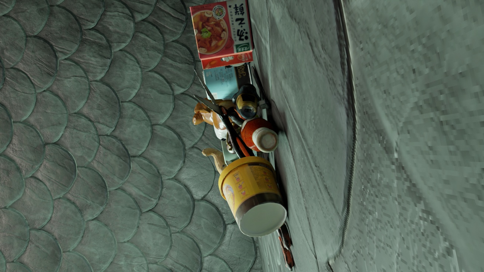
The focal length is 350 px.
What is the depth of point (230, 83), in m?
0.859
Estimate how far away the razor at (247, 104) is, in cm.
67.6
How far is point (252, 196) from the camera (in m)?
0.609
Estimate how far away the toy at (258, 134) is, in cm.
82.6
